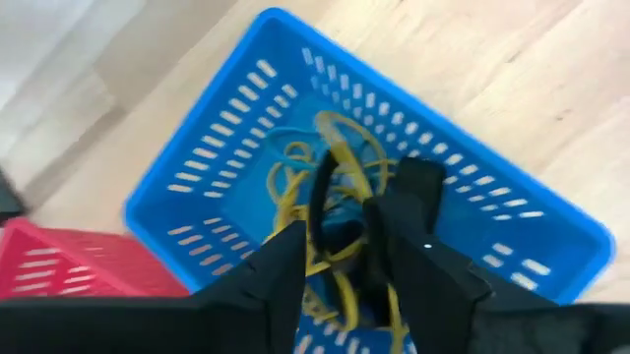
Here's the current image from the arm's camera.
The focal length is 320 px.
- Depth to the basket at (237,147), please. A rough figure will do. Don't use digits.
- seventeen centimetres
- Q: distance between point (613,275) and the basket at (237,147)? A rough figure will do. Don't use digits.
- nineteen centimetres
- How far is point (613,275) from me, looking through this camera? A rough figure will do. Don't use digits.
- fifteen centimetres
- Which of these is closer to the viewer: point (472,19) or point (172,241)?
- point (172,241)
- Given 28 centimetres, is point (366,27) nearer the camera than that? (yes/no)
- yes
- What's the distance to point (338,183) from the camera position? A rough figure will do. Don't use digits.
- sixteen centimetres
